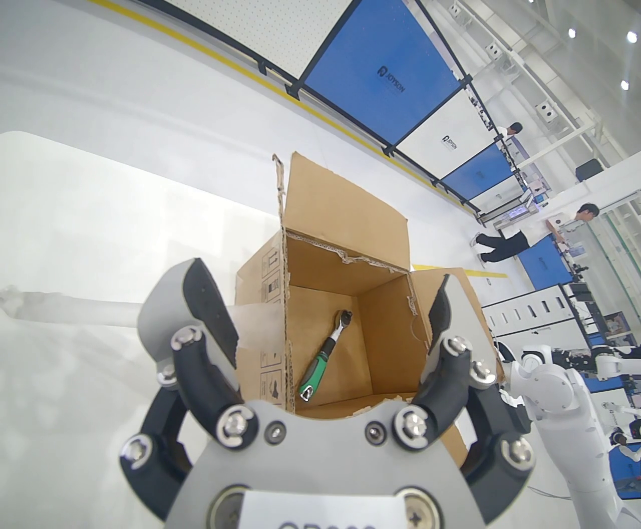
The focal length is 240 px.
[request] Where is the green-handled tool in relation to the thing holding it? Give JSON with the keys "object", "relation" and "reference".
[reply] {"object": "green-handled tool", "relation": "in", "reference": "cardboard box"}
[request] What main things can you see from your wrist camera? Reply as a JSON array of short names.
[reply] ["cardboard box", "hand tool with green handle", "gripper fingers", "white table", "blue and white panels", "people", "white robot arm"]
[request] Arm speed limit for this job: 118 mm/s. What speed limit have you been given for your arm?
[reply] 118 mm/s
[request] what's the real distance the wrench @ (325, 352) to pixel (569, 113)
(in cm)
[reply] roughly 805 centimeters
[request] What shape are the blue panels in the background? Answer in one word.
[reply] Rectangular
